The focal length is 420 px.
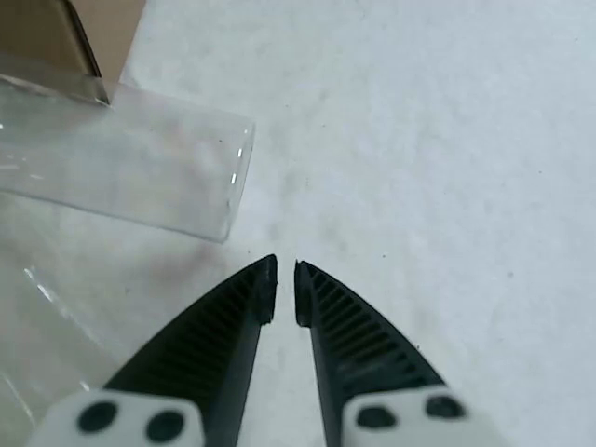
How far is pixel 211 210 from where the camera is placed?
17.8cm

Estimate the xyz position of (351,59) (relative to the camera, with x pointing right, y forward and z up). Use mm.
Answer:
(25, 229, 89)

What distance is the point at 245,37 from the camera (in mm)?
215

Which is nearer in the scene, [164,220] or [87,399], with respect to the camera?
[87,399]

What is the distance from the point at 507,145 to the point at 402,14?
9.7 cm

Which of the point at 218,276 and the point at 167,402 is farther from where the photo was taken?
the point at 218,276

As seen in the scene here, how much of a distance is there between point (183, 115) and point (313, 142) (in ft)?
0.202

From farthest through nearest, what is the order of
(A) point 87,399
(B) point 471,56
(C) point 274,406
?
(B) point 471,56 > (C) point 274,406 > (A) point 87,399

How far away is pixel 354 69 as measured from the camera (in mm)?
227

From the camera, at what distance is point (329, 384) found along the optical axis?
0.090 m

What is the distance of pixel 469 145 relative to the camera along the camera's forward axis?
228 mm

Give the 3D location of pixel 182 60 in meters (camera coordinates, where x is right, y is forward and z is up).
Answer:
(-0.060, 0.203, 0.079)

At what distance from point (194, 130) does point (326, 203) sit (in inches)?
2.72

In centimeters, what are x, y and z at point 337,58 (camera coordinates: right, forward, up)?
(1.7, 22.7, 8.9)

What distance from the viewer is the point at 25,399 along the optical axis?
0.146m

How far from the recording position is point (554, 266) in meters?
0.211

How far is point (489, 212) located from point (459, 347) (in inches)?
2.83

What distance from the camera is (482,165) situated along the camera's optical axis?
0.224 meters

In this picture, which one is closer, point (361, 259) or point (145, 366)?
point (145, 366)

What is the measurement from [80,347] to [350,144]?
146 millimetres

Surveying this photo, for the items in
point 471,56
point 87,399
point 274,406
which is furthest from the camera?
point 471,56

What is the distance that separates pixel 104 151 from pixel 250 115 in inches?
2.60

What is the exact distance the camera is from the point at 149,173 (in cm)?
18.0
